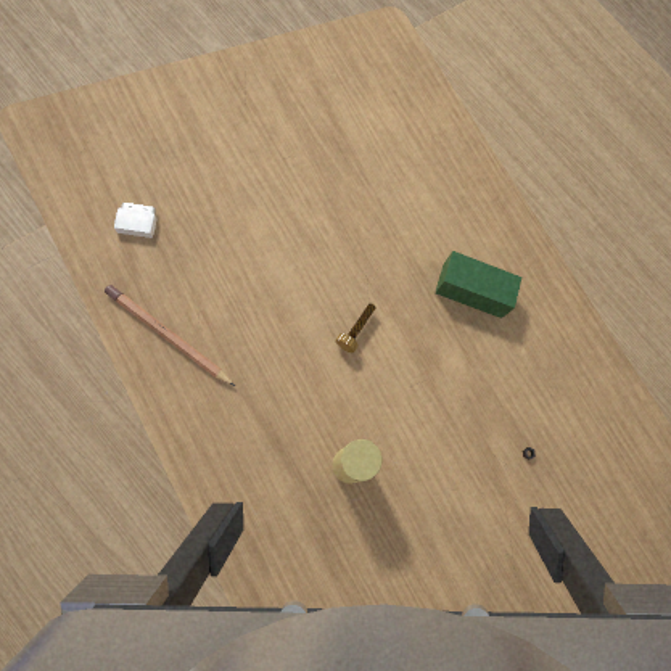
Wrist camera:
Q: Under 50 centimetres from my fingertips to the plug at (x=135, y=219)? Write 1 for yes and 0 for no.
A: 1
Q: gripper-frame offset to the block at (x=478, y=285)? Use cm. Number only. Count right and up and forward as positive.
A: [+8.2, +6.5, +31.1]
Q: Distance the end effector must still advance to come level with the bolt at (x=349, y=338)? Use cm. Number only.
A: 27.3
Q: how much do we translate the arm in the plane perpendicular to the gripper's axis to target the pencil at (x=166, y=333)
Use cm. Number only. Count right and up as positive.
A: [-18.0, +2.7]
